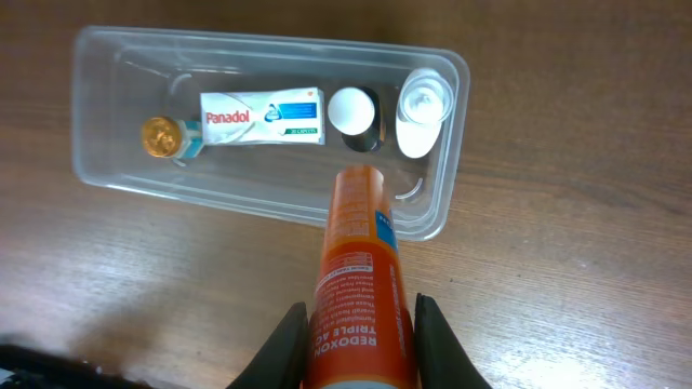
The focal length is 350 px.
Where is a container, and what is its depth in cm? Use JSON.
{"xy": [145, 69], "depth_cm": 34.8}
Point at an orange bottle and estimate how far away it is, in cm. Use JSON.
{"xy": [361, 357], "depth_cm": 6.5}
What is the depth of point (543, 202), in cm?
32.7
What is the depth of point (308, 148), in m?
0.365
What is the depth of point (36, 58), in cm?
41.8
